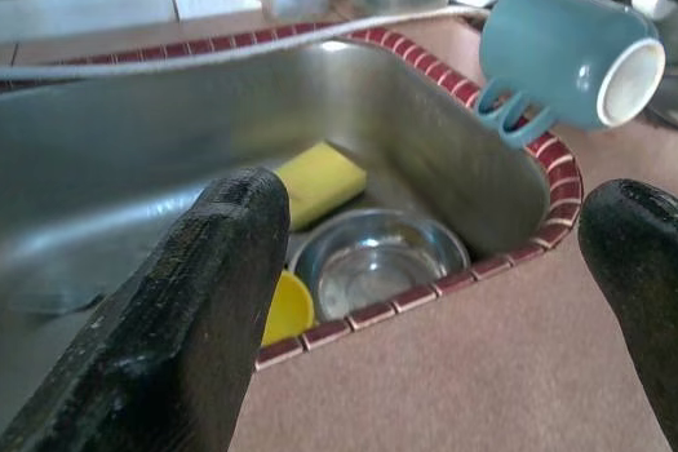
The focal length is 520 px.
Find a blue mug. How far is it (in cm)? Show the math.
Pixel: (550, 53)
Edge pixels: (479, 52), (653, 94)
Span in pixels = √((653 − 479)² + (94 − 52)²) = 179 px
True span ≈ 11.2 cm
Depth = focal length × true span ÷ span in pixels = 520 × 11.2 ÷ 179 = 32.5 cm
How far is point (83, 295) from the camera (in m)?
0.417
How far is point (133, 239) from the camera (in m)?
0.465
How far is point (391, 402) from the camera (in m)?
0.180
